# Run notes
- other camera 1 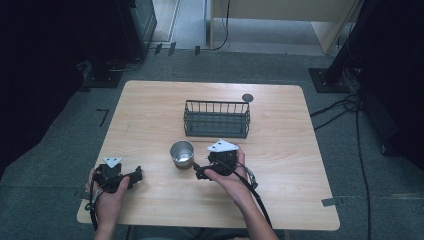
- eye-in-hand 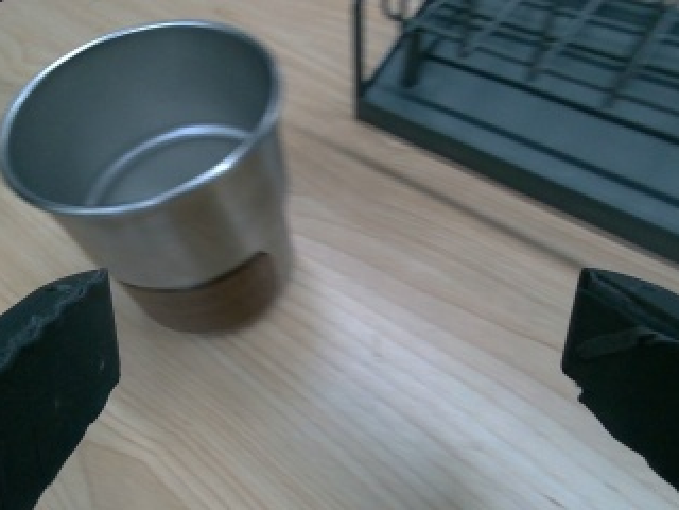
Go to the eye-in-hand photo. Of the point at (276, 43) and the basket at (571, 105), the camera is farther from the point at (276, 43).
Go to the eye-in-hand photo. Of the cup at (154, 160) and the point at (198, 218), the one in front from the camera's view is the point at (198, 218).
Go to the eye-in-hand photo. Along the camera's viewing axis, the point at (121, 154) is 15.9 centimetres out.
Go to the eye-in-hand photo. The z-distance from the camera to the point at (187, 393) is 16.0 centimetres.
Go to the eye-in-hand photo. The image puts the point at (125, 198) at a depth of 15.9 centimetres.
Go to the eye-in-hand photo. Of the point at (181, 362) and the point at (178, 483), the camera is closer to the point at (178, 483).
